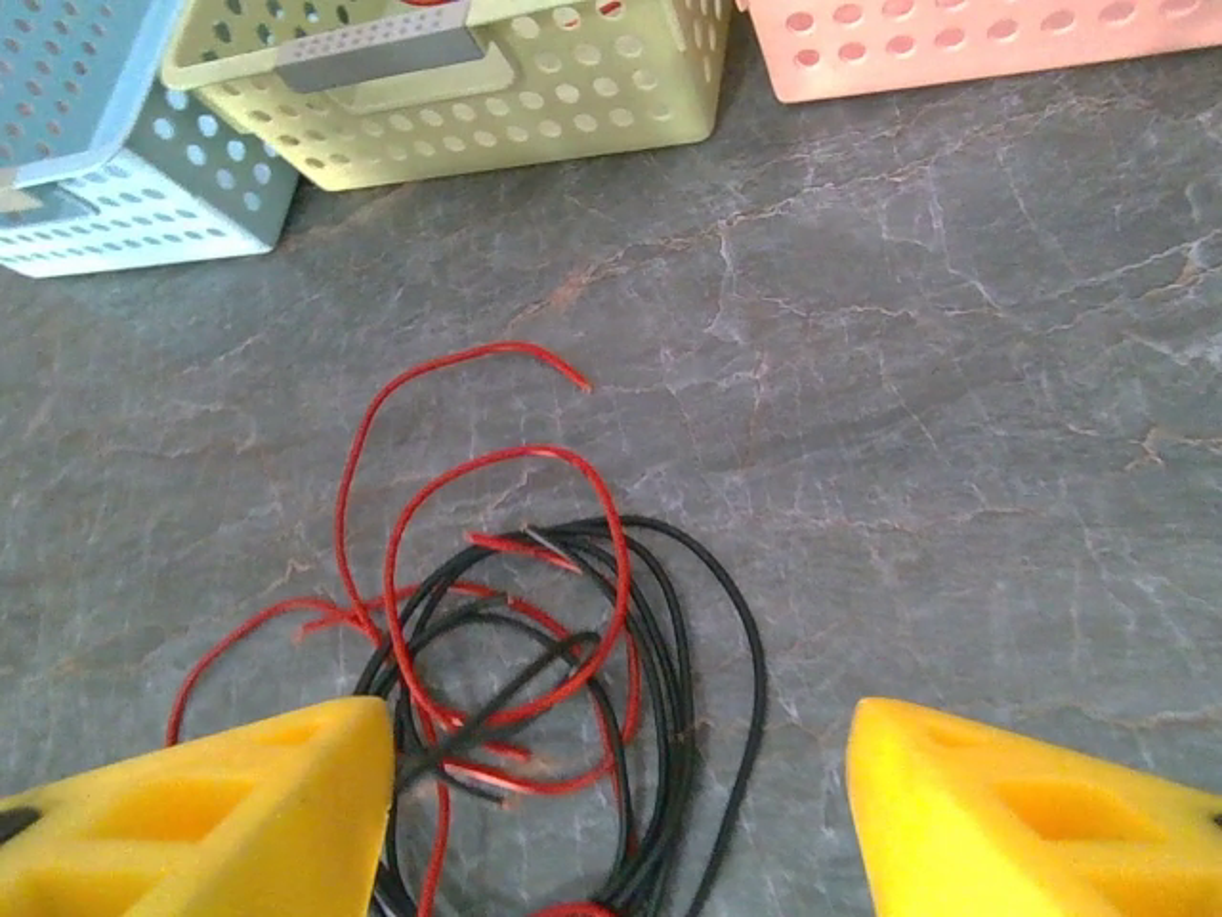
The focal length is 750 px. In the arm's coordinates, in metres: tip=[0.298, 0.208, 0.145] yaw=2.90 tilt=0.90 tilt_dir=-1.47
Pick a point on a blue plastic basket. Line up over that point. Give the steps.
Blue plastic basket: pixel (121, 172)
Where the gripper would land: (805, 739)
Error right in the image: about -0.234 m
Error up in the image: about 0.212 m
Image right, in the arm's axes = (cos(yaw), sin(yaw)) = (cos(2.90), sin(2.90)) = (-0.971, 0.239)
Image up, in the arm's axes = (-sin(yaw), cos(yaw)) = (-0.239, -0.971)
Move = error right * image right + error up * image up = -0.234 * (-0.971, 0.239) + 0.212 * (-0.239, -0.971) = (0.177, -0.262) m
New position = tip + move = (0.298, 0.208) + (0.177, -0.262) = (0.475, -0.054) m
Length of the move = sqrt(0.177^2 + (-0.262)^2) = 0.316 m
Lined up already (within 0.02 m)? 0.316 >= 0.02, so no
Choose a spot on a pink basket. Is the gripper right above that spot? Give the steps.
Pink basket: pixel (833, 48)
Where the gripper would land: (805, 739)
Error right in the image: about 0.035 m
Error up in the image: about 0.209 m
Image right, in the arm's axes = (cos(yaw), sin(yaw)) = (cos(2.90), sin(2.90)) = (-0.971, 0.239)
Image up, in the arm's axes = (-sin(yaw), cos(yaw)) = (-0.239, -0.971)
Move = error right * image right + error up * image up = 0.035 * (-0.971, 0.239) + 0.209 * (-0.239, -0.971) = (-0.084, -0.195) m
New position = tip + move = (0.298, 0.208) + (-0.084, -0.195) = (0.214, 0.013) m
Length of the move = sqrt((-0.084)^2 + (-0.195)^2) = 0.212 m
Lined up (within 0.02 m)? 0.212 >= 0.02, so no
